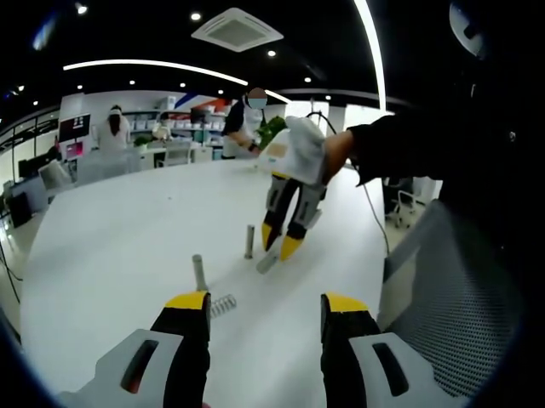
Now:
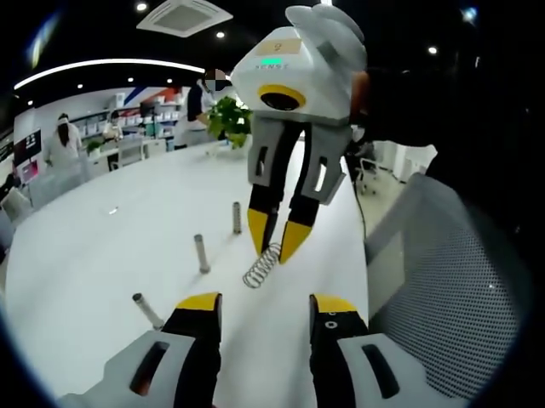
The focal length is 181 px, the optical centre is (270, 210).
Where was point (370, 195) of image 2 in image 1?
[404, 228]
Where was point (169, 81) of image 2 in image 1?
[221, 92]
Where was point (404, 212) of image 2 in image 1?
[421, 235]
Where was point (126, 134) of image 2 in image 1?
[174, 136]
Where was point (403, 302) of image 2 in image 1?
[408, 309]
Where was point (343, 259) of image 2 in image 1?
[364, 270]
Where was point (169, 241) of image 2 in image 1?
[218, 233]
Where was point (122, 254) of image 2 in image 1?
[173, 235]
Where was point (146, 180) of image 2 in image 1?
[197, 181]
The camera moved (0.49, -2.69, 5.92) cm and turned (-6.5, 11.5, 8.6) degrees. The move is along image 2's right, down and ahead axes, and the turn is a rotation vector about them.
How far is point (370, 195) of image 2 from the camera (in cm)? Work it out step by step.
Match in image 1: (404, 228)
Lens distortion: too large to triangulate
Depth ~ 293.1 cm
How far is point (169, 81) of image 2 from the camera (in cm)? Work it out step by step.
Match in image 1: (221, 92)
Lens distortion: too large to triangulate
Depth ~ 341.9 cm
